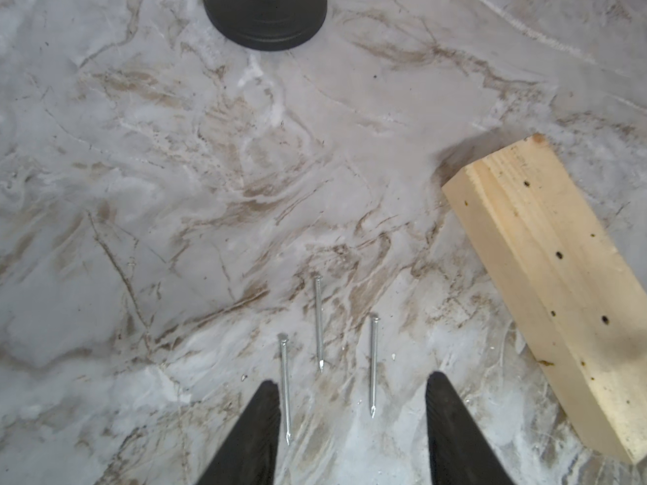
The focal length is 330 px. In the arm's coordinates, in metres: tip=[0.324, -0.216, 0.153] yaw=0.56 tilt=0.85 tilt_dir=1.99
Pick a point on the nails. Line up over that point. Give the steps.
Nails: at (319, 320)
Where the gripper would land: (309, 367)
Error right in the picture ≈ 0.006 m
Error up in the picture ≈ 0.028 m
Picture right, in the arm's axes = (cos(yaw), sin(yaw)) = (cos(0.56), sin(0.56)) = (0.847, 0.531)
Picture up, in the arm's axes = (-sin(yaw), cos(yaw)) = (-0.531, 0.847)
Move = error right × picture right + error up × picture up = 0.006 × (0.847, 0.531) + 0.028 × (-0.531, 0.847) = (-0.010, 0.027) m
Target = tip + move = (0.324, -0.216) + (-0.010, 0.027) = (0.314, -0.189) m
Length of the move = √((-0.010)² + 0.027²) = 0.029 m
Lined up before moving (within 0.02 m)? 0.029 ≥ 0.02, so no
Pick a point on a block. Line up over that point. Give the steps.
Block: at (564, 289)
Where the gripper would land: (309, 367)
Error right in the picture ≈ 0.168 m
Error up in the picture ≈ 0.044 m
Picture right, in the arm's axes = (cos(yaw), sin(yaw)) = (cos(0.56), sin(0.56)) = (0.847, 0.531)
Picture up, in the arm's axes = (-sin(yaw), cos(yaw)) = (-0.531, 0.847)
Move = error right × picture right + error up × picture up = 0.168 × (0.847, 0.531) + 0.044 × (-0.531, 0.847) = (0.119, 0.126) m
Target = tip + move = (0.324, -0.216) + (0.119, 0.126) = (0.443, -0.090) m
Length of the move = √(0.119² + 0.126²) = 0.173 m
Lined up before moving (within 0.02 m)? 0.173 ≥ 0.02, so no
